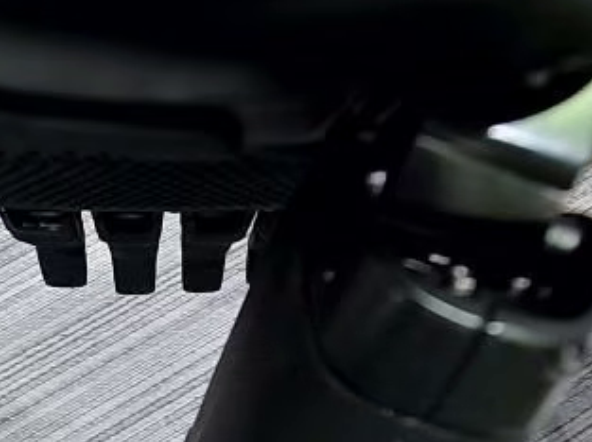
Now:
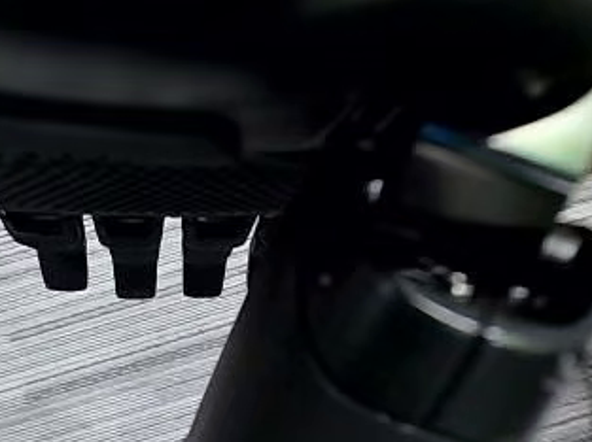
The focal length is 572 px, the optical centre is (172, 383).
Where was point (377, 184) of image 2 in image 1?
on the gripper
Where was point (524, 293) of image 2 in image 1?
on the gripper
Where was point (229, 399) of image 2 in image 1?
on the gripper
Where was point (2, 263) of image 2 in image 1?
out of view
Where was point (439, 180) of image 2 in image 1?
on the gripper
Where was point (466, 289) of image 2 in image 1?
on the gripper
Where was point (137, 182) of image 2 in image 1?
on the gripper
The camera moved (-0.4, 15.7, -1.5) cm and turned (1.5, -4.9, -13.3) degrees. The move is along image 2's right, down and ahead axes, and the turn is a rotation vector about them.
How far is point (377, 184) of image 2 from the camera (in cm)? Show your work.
In image 1: it moves with the camera, so can't triangulate
Depth ~ 5.1 cm
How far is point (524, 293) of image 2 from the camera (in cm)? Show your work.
In image 1: it moves with the camera, so can't triangulate
Depth ~ 4.7 cm
